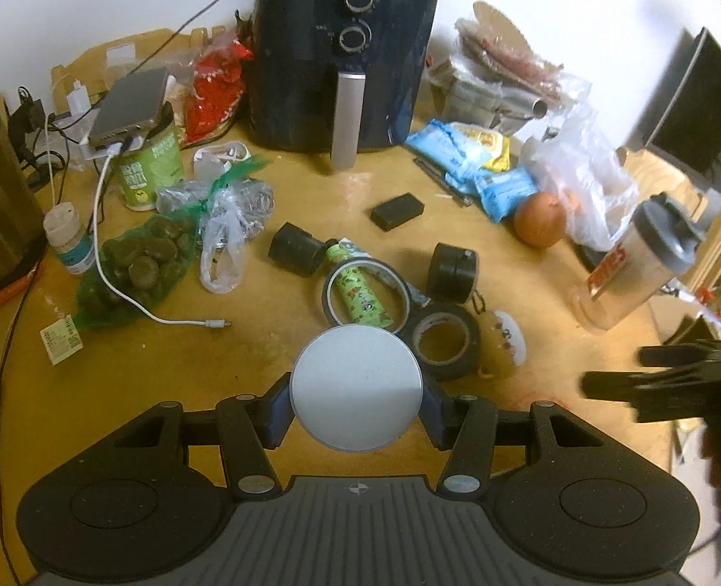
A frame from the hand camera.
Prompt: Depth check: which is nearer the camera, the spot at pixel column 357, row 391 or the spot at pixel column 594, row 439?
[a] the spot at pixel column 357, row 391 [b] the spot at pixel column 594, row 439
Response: b

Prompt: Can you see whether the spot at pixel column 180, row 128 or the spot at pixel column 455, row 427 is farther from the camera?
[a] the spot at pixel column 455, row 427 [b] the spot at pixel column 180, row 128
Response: b

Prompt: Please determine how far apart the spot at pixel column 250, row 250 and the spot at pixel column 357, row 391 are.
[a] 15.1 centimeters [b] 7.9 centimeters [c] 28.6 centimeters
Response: c

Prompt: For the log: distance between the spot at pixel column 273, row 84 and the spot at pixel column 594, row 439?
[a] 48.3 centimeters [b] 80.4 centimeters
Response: a

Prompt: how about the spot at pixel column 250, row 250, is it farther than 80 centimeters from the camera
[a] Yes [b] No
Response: b

